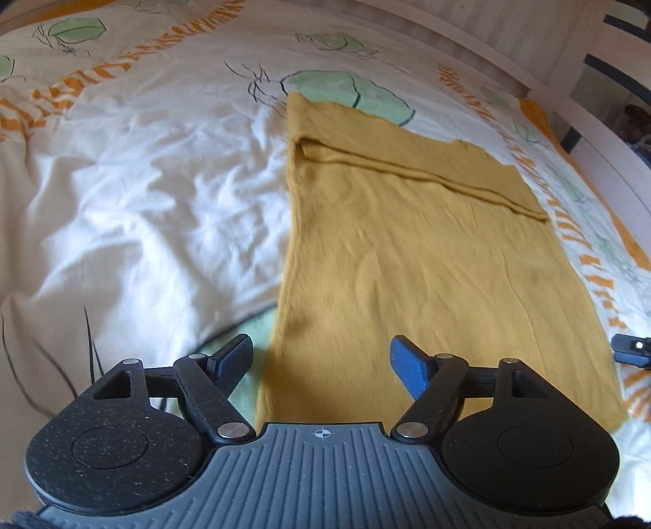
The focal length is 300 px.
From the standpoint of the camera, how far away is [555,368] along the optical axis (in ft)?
0.614

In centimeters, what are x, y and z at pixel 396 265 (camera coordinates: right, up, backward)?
(5.4, 0.5, -21.8)

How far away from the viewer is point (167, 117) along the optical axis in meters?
0.266

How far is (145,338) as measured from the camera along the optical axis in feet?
0.449

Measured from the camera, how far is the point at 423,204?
28.8 cm

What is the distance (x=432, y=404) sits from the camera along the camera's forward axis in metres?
0.070

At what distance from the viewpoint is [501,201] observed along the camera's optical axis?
0.340 metres

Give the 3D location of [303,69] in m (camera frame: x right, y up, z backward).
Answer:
(-0.035, 0.390, -0.490)

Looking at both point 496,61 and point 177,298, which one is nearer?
point 177,298

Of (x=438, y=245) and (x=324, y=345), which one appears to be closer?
(x=324, y=345)

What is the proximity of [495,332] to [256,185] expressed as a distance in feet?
0.726

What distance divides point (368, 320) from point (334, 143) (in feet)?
0.680

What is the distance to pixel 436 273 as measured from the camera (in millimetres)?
225

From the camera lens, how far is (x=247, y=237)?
0.650 feet

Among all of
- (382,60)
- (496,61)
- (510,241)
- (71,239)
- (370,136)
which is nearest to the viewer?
(71,239)

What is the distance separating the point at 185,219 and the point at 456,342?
0.660 ft

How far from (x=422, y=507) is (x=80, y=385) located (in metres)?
0.159

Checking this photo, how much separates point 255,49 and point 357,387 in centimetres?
67.1

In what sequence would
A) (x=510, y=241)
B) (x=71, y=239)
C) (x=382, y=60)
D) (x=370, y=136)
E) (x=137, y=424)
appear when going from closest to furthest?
(x=137, y=424) < (x=71, y=239) < (x=510, y=241) < (x=370, y=136) < (x=382, y=60)

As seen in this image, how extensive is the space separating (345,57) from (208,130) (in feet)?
1.845

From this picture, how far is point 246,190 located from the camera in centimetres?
23.0

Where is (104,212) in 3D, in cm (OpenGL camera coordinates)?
(-15.2, 4.1, -16.9)

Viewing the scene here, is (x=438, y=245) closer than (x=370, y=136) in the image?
Yes
